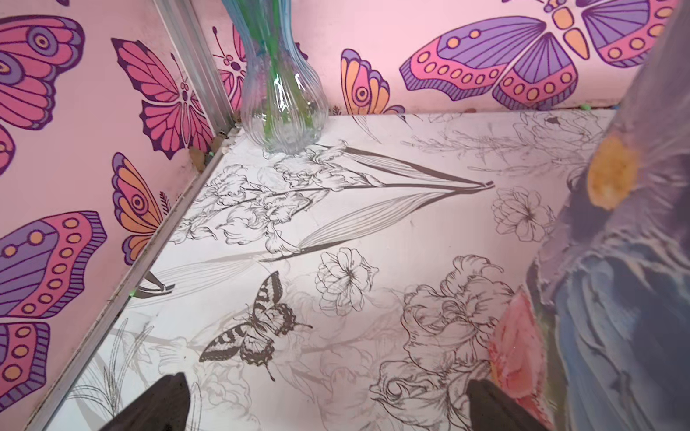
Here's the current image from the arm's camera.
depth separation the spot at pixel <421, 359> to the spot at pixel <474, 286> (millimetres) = 33
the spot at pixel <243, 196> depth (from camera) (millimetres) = 347
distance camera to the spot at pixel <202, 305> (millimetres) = 257
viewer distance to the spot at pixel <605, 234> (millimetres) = 104
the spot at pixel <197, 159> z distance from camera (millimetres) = 450
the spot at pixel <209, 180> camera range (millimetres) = 375
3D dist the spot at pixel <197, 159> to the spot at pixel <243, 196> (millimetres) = 161
